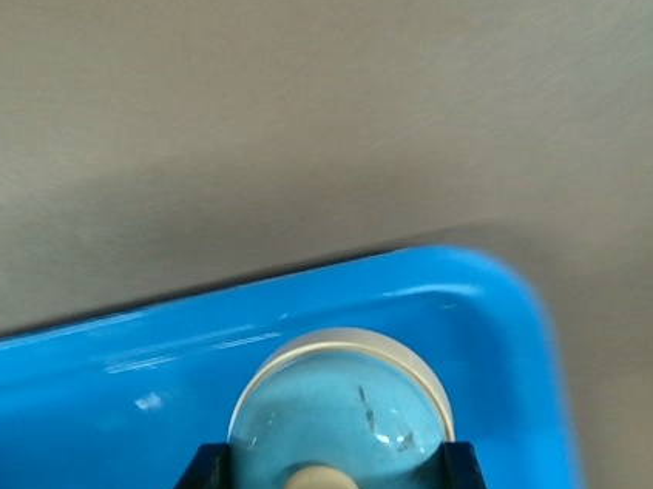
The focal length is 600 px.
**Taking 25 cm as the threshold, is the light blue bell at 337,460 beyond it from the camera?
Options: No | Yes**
No

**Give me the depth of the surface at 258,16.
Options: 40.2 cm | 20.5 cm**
20.5 cm

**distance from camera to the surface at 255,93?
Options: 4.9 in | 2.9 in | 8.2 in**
8.2 in

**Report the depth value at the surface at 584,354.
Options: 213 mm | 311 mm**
213 mm

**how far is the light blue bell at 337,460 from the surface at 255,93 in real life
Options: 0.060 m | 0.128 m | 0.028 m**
0.128 m

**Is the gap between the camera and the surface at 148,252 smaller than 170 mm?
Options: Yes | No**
No

